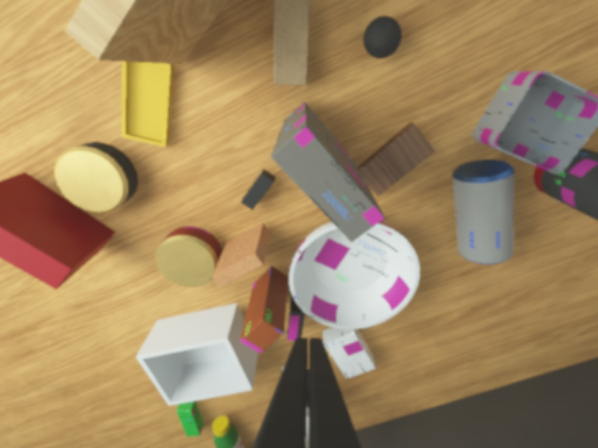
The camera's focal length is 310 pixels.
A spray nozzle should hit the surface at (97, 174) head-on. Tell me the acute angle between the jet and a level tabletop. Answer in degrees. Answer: About 90 deg
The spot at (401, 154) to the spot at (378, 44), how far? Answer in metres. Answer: About 0.130 meters
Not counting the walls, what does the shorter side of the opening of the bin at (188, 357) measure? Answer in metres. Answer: About 0.098 meters
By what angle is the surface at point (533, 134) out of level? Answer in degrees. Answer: About 0 deg
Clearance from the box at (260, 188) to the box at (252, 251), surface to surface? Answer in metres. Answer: About 0.029 meters
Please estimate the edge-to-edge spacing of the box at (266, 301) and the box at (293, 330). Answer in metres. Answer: About 0.023 meters
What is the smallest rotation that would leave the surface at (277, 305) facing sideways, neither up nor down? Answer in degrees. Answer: About 0 deg
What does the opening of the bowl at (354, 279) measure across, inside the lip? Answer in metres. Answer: About 0.165 meters
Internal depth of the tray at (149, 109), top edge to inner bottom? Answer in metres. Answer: About 0.008 meters
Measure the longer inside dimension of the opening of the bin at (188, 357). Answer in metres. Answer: About 0.125 meters
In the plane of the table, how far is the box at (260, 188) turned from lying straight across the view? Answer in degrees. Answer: About 53 deg
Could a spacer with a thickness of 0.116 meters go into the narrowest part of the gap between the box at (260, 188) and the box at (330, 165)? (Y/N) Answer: N
